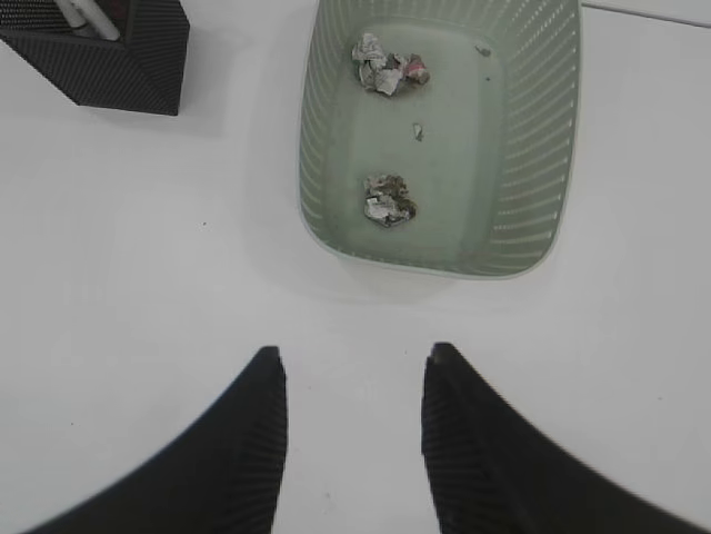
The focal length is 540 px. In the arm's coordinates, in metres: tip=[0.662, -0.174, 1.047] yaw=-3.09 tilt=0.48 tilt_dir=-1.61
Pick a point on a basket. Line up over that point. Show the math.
Basket: at (487, 171)
Going straight down, the gripper lands at: (329, 301)
Offset right in the picture ≈ 0.117 m
Offset up in the picture ≈ 0.093 m
Picture right, in the arm's axes = (cos(yaw), sin(yaw)) = (cos(-3.09), sin(-3.09)) = (-0.999, -0.052)
Picture up, in the arm's axes = (-sin(yaw), cos(yaw)) = (0.052, -0.999)
Move = offset right × picture right + offset up × picture up = 0.117 × (-0.999, -0.052) + 0.093 × (0.052, -0.999) = (-0.112, -0.099) m
Target = tip + move = (0.662, -0.174) + (-0.112, -0.099) = (0.550, -0.273) m
Distance to move = √((-0.112)² + (-0.099)²) = 0.149 m
Lined up before moving (within 0.02 m)? 0.149 ≥ 0.02, so no
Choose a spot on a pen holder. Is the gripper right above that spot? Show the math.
Pen holder: at (131, 72)
Going straight down, the gripper lands at: (329, 301)
Offset right in the picture ≈ -0.115 m
Offset up in the picture ≈ 0.138 m
Picture right, in the arm's axes = (cos(yaw), sin(yaw)) = (cos(-3.09), sin(-3.09)) = (-0.999, -0.052)
Picture up, in the arm's axes = (-sin(yaw), cos(yaw)) = (0.052, -0.999)
Move = offset right × picture right + offset up × picture up = -0.115 × (-0.999, -0.052) + 0.138 × (0.052, -0.999) = (0.122, -0.132) m
Target = tip + move = (0.662, -0.174) + (0.122, -0.132) = (0.784, -0.306) m
Distance to move = √(0.122² + (-0.132)²) = 0.180 m
Lined up (within 0.02 m)? 0.180 ≥ 0.02, so no
